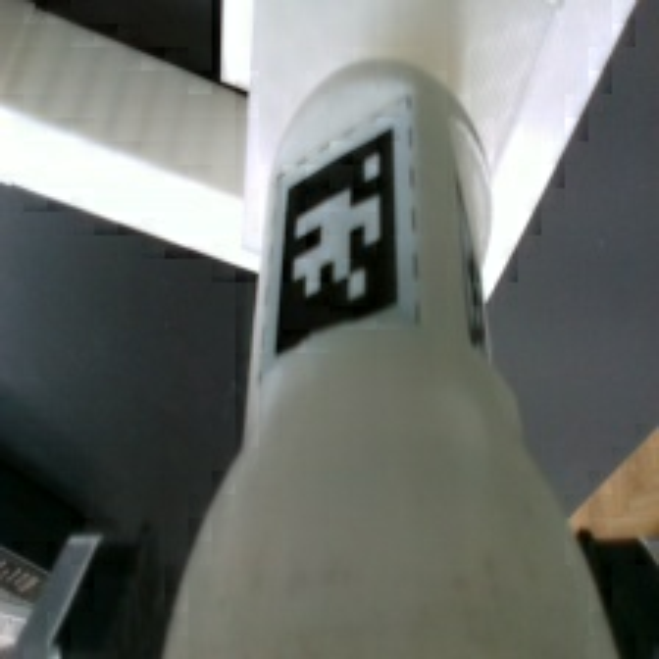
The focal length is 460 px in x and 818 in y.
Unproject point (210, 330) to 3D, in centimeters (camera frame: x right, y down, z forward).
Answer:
(-6.5, 0.2, 24.5)

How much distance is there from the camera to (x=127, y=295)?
233 millimetres

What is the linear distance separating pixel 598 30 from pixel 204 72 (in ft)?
0.421

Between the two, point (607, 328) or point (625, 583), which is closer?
point (625, 583)

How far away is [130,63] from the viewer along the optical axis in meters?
0.163

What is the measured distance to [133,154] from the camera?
0.498ft

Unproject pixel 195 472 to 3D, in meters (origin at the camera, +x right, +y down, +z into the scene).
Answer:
(-0.094, 0.056, 0.316)

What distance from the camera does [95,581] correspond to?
0.086m

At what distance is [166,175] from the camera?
6.07 inches

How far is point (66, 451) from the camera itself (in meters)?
0.309

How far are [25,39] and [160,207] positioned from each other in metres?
0.053

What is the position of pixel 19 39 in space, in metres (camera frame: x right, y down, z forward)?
(-0.104, -0.053, 0.153)

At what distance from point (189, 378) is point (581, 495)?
0.252 m

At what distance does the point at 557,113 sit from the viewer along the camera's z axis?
0.142m

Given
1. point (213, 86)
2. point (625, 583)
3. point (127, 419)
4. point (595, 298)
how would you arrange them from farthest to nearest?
point (127, 419) > point (595, 298) > point (213, 86) > point (625, 583)

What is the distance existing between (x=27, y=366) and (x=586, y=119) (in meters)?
0.289

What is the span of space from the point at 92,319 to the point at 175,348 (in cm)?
4.1

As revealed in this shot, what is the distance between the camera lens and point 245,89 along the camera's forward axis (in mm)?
173

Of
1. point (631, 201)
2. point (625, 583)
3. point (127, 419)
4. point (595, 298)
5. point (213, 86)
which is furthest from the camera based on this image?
point (127, 419)

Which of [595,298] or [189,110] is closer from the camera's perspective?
[189,110]

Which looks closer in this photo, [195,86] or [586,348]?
[195,86]

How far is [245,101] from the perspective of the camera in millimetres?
173

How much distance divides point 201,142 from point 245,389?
122mm
